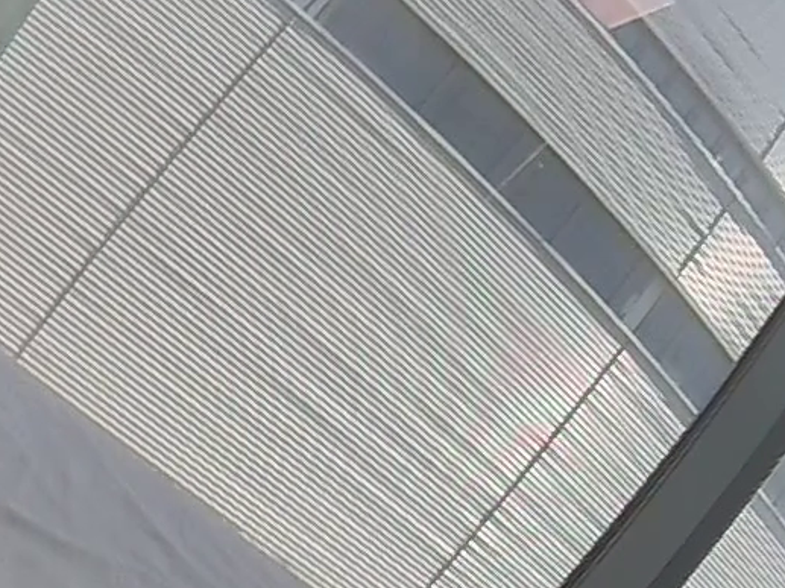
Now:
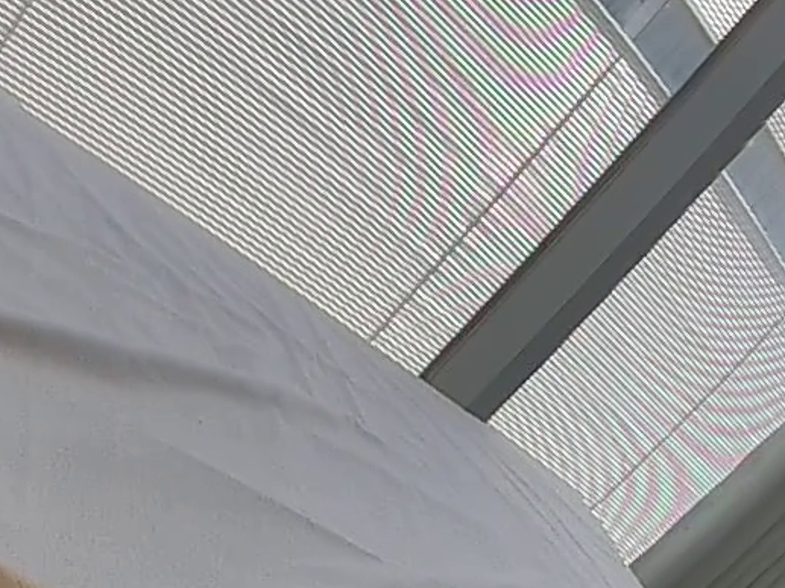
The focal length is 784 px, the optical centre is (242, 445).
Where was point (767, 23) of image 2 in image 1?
out of view
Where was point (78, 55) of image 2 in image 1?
[112, 356]
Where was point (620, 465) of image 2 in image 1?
out of view
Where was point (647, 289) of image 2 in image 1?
out of view
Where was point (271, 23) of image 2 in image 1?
[311, 332]
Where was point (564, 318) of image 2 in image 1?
out of view
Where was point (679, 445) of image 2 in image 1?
out of view
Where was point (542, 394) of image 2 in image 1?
out of view
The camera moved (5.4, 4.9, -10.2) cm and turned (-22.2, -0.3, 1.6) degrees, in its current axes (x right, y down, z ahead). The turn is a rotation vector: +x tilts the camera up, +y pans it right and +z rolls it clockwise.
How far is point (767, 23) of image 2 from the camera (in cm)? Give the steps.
Match in image 1: out of view, so can't triangulate
Depth ~ 118.3 cm
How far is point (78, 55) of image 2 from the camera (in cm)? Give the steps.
Match in image 1: (112, 356)
Lens distortion: too large to triangulate
Depth ~ 108.9 cm
